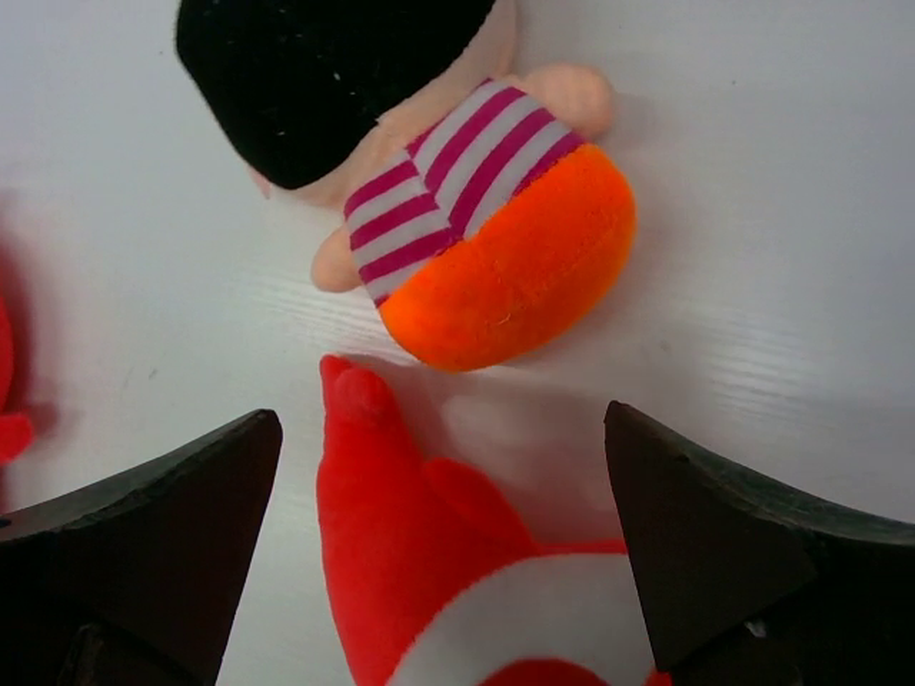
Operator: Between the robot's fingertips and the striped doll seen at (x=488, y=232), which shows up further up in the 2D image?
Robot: the striped doll seen at (x=488, y=232)
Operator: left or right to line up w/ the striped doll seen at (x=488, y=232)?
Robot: right
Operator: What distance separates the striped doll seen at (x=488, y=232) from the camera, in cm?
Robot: 16.5
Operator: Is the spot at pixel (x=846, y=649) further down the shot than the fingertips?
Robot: yes
